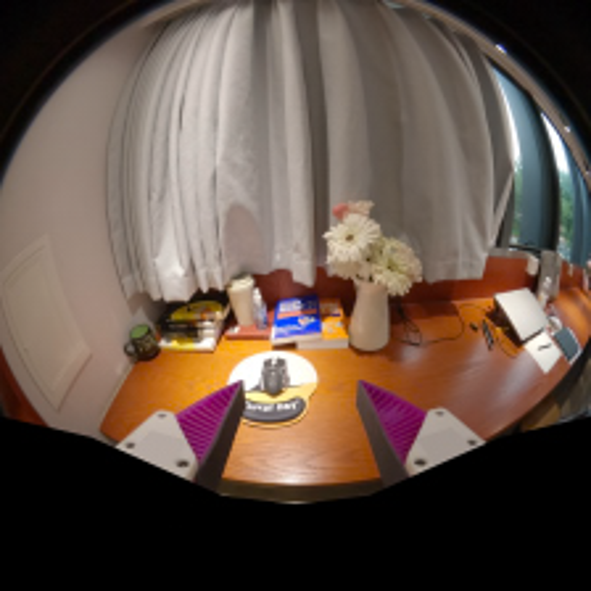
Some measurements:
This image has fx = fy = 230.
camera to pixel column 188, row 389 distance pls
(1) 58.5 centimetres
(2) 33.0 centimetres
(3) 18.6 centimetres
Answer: 1
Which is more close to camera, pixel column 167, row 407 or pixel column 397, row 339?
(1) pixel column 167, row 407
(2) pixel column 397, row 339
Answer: 1
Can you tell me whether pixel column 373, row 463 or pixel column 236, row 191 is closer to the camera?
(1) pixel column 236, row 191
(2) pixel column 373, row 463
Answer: 2
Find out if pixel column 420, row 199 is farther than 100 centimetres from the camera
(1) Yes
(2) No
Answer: 2
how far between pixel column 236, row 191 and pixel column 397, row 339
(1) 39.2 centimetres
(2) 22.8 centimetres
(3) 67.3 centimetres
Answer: 3
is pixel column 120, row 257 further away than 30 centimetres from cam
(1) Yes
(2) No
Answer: 1
